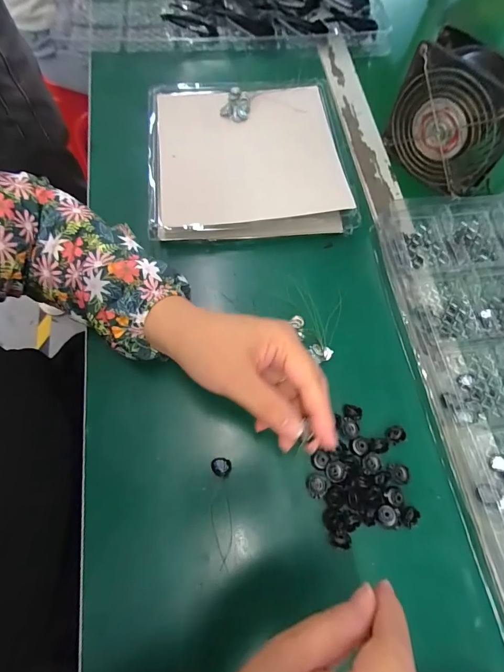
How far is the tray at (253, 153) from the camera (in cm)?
38.4
